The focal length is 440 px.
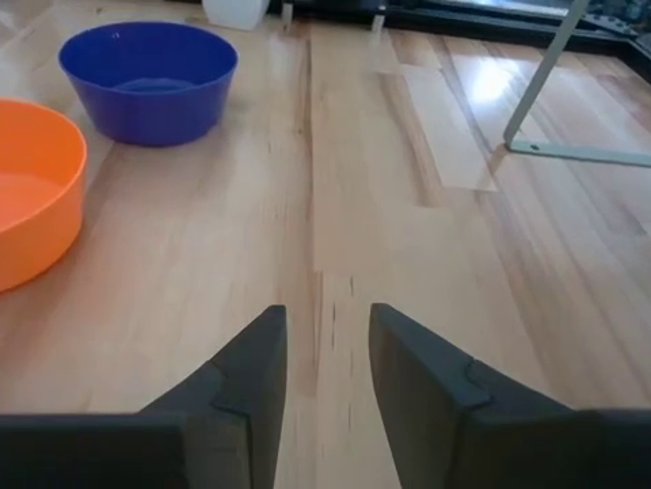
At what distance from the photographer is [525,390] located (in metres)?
0.068

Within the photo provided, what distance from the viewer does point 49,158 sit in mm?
238

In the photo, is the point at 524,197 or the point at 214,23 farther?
the point at 214,23

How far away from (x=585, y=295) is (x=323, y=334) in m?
0.158

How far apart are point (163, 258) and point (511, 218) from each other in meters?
0.225

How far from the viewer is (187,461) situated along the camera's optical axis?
0.035 m

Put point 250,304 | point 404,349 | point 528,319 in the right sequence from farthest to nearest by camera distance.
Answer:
1. point 528,319
2. point 250,304
3. point 404,349

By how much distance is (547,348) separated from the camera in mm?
231

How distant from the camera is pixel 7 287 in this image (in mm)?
193

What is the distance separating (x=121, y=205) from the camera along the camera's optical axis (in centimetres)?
25.2

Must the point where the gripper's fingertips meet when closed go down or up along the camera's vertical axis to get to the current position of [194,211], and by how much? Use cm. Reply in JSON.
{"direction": "up", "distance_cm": 3.9}

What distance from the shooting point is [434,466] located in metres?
0.072

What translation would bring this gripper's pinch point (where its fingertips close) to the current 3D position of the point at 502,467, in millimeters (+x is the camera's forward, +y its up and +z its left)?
(-55, -7, -19)

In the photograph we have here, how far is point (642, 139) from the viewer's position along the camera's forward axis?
0.416m

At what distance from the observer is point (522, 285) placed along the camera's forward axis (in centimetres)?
26.0

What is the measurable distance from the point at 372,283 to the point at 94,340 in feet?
0.462

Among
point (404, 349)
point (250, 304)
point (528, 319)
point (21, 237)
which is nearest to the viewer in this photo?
point (404, 349)

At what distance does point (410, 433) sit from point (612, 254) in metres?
0.271

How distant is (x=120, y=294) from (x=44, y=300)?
1.36 inches

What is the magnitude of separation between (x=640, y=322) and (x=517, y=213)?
0.094 m

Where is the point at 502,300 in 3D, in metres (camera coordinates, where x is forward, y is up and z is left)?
(0.249, -0.031, -0.096)

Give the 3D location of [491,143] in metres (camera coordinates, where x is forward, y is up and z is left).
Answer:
(0.370, 0.082, -0.134)

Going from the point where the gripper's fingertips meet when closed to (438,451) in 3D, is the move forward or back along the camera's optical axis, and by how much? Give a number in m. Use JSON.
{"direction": "back", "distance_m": 0.040}

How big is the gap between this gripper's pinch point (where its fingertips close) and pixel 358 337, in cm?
11.1

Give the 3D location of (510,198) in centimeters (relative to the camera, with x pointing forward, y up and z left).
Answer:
(32.0, 3.2, -12.9)

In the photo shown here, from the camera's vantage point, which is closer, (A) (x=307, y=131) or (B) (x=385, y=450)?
(B) (x=385, y=450)
